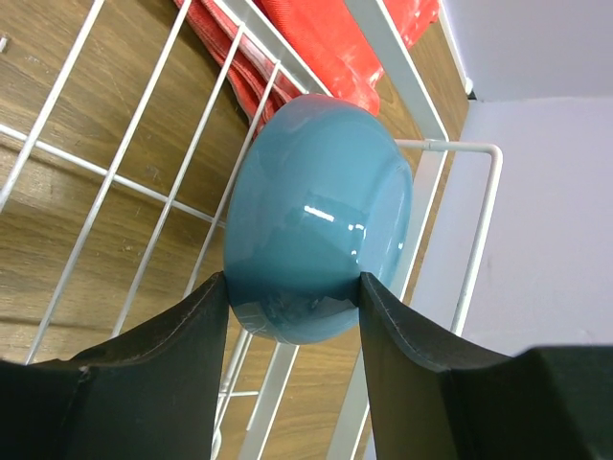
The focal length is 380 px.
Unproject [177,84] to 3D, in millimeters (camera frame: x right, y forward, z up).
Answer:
(-68, 195, 77)

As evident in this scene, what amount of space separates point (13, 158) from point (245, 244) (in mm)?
102

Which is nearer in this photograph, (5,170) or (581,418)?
(581,418)

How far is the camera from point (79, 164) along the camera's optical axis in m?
0.16

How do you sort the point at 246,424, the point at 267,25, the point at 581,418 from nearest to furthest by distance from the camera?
1. the point at 581,418
2. the point at 267,25
3. the point at 246,424

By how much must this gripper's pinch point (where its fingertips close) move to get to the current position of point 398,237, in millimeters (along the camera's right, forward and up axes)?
(46, 18, 17)

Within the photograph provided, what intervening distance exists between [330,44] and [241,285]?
157 millimetres

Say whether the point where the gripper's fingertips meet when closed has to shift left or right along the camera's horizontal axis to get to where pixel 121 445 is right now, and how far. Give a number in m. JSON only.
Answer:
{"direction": "left", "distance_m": 0.027}

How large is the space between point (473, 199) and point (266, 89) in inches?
17.76

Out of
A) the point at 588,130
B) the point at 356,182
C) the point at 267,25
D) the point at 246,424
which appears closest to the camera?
the point at 356,182

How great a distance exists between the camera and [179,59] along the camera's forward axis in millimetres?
193

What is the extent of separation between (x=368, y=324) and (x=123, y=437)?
0.07m

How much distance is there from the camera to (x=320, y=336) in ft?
0.49

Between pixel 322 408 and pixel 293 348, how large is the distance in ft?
0.60

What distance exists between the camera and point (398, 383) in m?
0.08

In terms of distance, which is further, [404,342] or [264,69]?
[264,69]

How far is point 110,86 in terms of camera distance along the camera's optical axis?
0.17m

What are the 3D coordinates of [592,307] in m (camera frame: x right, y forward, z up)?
(0.341, 0.447, -0.090)

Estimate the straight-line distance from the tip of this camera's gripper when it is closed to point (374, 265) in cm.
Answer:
3.3

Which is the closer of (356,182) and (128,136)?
(356,182)

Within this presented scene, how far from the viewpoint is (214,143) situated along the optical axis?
8.64 inches

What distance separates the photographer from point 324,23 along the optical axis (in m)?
0.21

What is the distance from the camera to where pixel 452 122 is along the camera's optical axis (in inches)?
20.45

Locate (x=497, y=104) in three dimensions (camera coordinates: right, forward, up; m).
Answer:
(0.295, 0.583, 0.199)

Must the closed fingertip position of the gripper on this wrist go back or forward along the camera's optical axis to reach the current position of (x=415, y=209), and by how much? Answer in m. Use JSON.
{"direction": "forward", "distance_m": 0.053}

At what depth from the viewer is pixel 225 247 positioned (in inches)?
5.33

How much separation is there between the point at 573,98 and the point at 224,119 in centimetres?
53.5
